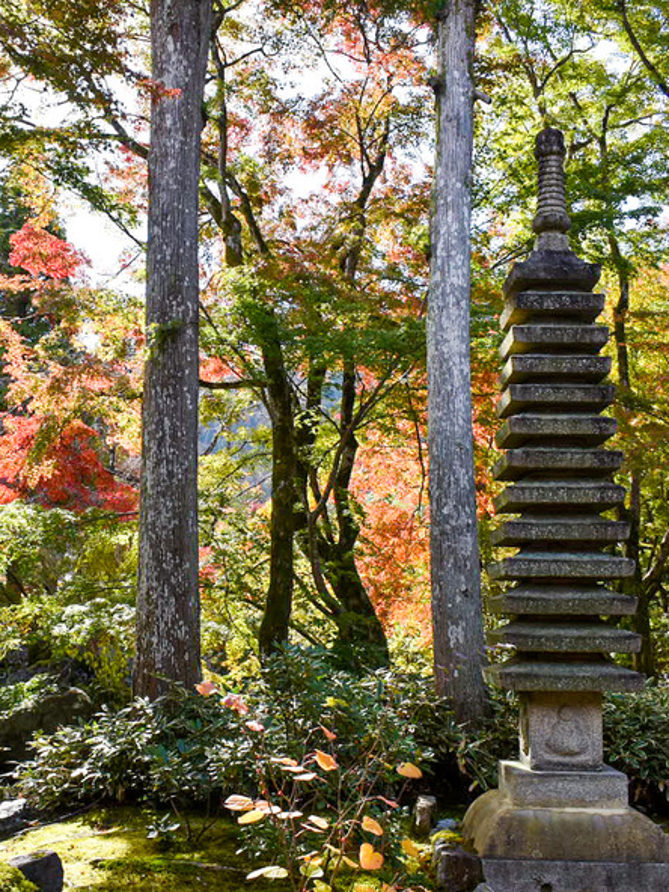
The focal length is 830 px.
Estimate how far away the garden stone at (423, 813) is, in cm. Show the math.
Endpoints: (426, 794), (422, 836)
True size ≈ 24.4 cm
Apparent size = sqrt((426 - 422)^2 + (836 - 794)^2) = 42 px
Depth = focal length * true size / apparent size = 830 * 24.4 / 42 = 482.2 cm
